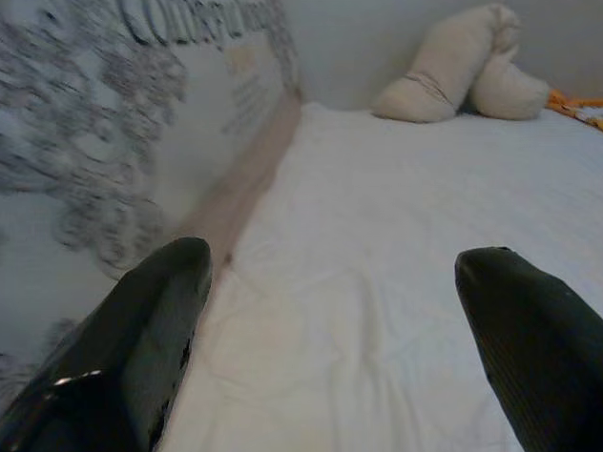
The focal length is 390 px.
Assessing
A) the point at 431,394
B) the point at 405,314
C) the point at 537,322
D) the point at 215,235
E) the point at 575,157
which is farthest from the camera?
the point at 575,157

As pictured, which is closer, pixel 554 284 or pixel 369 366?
pixel 554 284

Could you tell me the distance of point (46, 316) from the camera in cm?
24.5

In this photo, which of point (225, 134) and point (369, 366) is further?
point (225, 134)

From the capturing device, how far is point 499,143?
0.91m

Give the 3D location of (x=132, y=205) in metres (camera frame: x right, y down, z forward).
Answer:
(-0.149, -0.018, 0.345)

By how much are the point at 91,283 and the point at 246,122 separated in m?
0.51

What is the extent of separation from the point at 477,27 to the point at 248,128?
2.465 feet

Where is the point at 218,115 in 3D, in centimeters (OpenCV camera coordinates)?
(-12.3, -16.4, 58.5)

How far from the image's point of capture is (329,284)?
45.6 centimetres

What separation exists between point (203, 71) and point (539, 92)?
969 millimetres

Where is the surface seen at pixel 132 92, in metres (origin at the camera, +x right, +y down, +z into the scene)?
(-0.156, -0.123, 0.361)

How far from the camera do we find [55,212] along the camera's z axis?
0.853ft

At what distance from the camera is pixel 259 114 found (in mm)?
834

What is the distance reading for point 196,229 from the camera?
0.48 metres

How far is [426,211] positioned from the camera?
0.63 metres

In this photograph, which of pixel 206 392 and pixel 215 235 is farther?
pixel 215 235

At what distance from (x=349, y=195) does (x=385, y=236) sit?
5.90 inches

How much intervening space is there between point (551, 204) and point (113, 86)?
0.66 m

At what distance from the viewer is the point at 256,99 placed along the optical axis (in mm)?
815

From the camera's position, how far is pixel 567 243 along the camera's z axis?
0.53 m

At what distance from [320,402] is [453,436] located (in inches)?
4.05

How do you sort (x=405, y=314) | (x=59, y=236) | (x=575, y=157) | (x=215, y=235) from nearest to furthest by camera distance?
1. (x=59, y=236)
2. (x=405, y=314)
3. (x=215, y=235)
4. (x=575, y=157)
